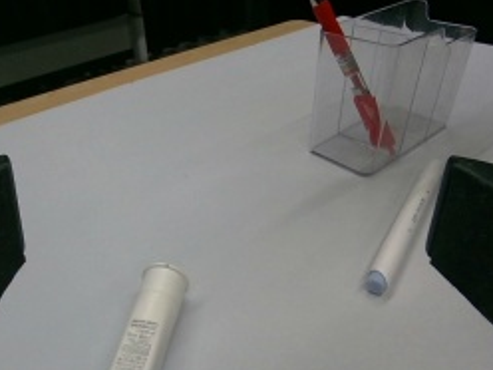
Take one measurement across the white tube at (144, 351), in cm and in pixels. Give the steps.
Actual size ~ 2.1 cm
Edges: (120, 344), (163, 358)
Size in pixels = sqrt((163 - 120)**2 + (358 - 344)**2) = 45 px
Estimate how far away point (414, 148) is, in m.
0.36
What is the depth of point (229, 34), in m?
2.86
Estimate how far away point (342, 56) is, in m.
0.30
